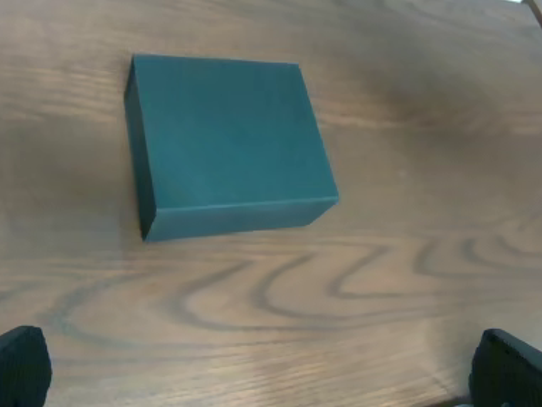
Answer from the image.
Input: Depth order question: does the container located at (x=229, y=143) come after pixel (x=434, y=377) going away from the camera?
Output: Nope.
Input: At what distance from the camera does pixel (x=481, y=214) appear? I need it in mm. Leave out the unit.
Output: 710
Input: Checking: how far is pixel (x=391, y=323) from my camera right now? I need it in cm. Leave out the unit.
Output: 56.9
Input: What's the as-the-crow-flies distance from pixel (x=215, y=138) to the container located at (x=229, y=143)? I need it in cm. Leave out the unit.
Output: 1.6
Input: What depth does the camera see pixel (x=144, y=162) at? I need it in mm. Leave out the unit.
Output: 455
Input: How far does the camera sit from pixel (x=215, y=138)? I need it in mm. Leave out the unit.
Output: 474
